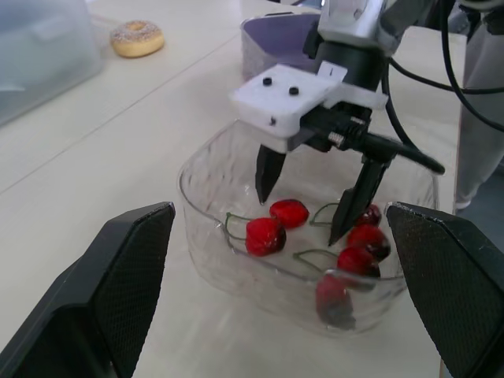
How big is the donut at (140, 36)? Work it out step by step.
Physical size ≈ 8.3 cm
Edges: (113, 46), (161, 30)
Size in pixels = sqrt((161 - 113)^2 + (46 - 30)^2) = 51 px
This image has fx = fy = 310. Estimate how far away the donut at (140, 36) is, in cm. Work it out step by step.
Depth = focal length * physical size / size in pixels = 310 * 8.3 / 51 = 50.5 cm
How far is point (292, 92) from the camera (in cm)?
16.1
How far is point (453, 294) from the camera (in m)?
0.068
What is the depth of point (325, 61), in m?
0.203
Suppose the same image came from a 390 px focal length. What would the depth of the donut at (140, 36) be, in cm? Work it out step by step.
Depth = focal length * physical size / size in pixels = 390 * 8.3 / 51 = 63.5 cm
